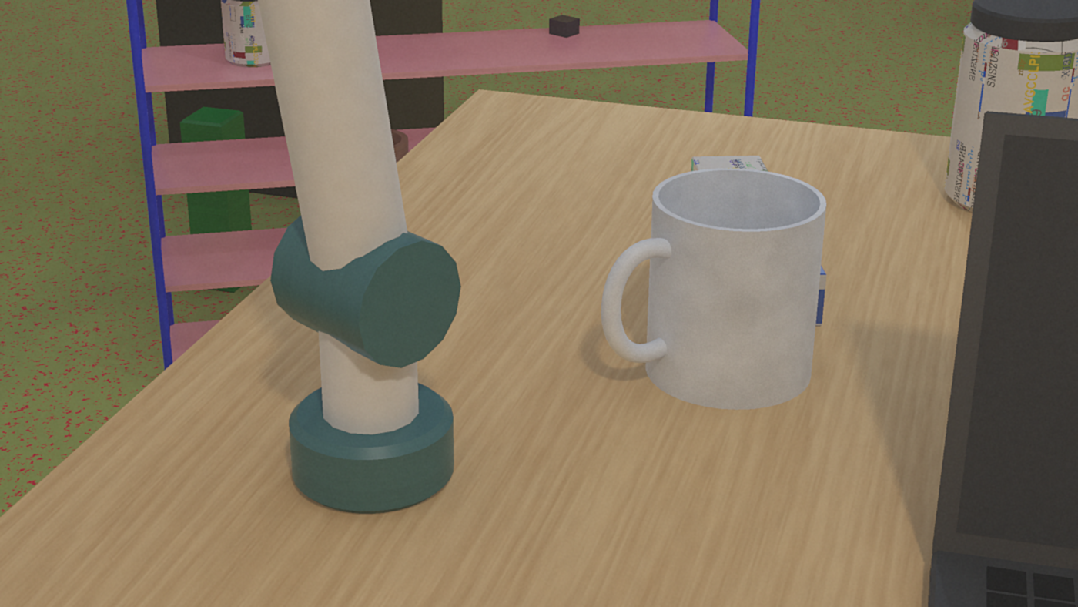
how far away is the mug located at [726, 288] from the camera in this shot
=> 79.7cm.
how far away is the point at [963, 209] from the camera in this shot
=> 108.0cm.
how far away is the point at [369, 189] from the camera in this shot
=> 67.6cm.
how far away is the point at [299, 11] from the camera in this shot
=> 63.2cm.
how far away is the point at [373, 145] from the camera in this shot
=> 67.0cm.
